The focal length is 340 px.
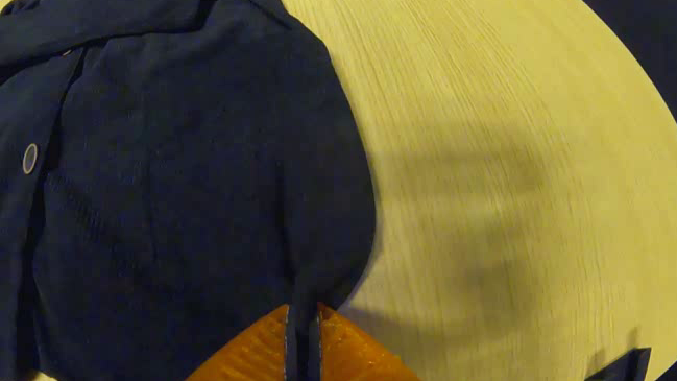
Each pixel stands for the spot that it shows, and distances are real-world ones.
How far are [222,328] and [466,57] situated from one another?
9.62 inches

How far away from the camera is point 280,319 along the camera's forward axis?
0.410ft

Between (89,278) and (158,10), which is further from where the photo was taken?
(158,10)

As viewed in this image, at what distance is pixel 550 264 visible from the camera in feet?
0.539

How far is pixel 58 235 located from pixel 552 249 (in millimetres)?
283

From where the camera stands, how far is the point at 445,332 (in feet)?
0.495

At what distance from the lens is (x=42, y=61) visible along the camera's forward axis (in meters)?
0.195

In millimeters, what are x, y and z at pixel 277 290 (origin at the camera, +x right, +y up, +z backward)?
(-27, -52, -149)

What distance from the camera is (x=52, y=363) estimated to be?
12.0 cm

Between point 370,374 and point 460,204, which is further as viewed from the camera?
point 460,204

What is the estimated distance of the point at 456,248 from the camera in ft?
0.551

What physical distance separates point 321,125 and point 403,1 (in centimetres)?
16.2

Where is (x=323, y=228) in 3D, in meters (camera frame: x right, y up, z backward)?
(-0.006, -0.020, -0.160)

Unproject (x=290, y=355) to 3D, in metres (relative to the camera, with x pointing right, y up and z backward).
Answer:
(-0.014, -0.062, -0.101)

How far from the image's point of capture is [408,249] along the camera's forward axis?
0.167 m

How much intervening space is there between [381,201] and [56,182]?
7.60 inches

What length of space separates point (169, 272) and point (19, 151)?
0.156m

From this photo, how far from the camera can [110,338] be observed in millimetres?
132

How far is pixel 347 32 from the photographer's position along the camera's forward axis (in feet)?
0.731

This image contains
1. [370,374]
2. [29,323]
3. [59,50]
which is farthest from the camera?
[59,50]

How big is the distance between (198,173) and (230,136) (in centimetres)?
2.8

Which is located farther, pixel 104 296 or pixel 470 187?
pixel 470 187

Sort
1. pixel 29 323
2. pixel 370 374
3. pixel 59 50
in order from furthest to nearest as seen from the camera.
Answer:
pixel 59 50, pixel 29 323, pixel 370 374
